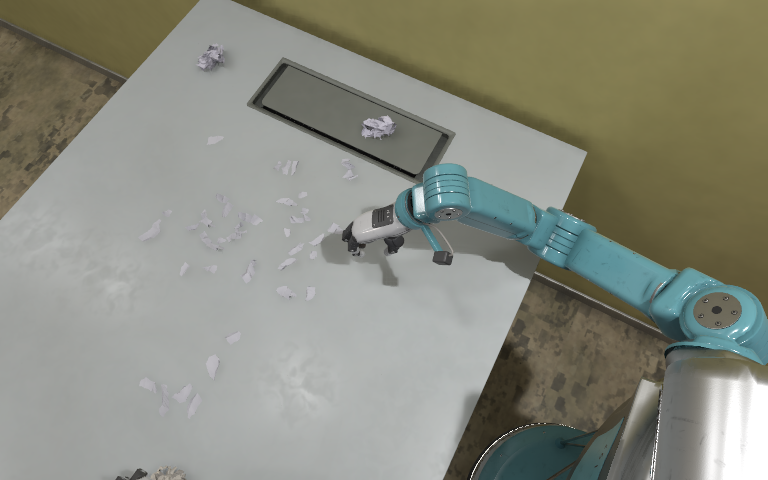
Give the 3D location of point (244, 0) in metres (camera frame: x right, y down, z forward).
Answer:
(-0.347, -0.595, 1.375)

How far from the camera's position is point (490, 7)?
40.77 inches

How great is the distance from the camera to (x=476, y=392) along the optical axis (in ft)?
3.224

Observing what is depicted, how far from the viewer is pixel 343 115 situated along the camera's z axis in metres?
1.217

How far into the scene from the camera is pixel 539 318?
1.816 m

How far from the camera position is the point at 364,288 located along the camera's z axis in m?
1.058

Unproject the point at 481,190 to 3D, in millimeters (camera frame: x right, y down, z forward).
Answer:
(146, -74, 826)

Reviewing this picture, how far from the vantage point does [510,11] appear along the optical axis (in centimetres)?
102.1

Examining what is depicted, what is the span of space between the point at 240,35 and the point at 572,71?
2.489 ft

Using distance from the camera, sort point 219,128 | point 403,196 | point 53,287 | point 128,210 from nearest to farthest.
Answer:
1. point 403,196
2. point 53,287
3. point 128,210
4. point 219,128

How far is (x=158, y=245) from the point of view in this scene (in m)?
1.086

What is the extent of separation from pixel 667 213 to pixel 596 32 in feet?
1.691

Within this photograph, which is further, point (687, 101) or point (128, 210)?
point (128, 210)

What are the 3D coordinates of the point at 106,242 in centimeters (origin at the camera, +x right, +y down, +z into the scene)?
(-54.5, 0.5, 108.6)

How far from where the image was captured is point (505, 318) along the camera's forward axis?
3.408ft

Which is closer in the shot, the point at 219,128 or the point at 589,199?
the point at 219,128

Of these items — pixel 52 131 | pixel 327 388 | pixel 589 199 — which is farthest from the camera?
pixel 52 131

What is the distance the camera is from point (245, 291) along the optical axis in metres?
1.051

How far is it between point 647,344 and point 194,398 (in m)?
1.441

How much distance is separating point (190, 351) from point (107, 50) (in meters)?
1.488

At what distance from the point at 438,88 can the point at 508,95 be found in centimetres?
17.6

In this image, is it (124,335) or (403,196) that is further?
(124,335)

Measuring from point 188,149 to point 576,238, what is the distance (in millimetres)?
802
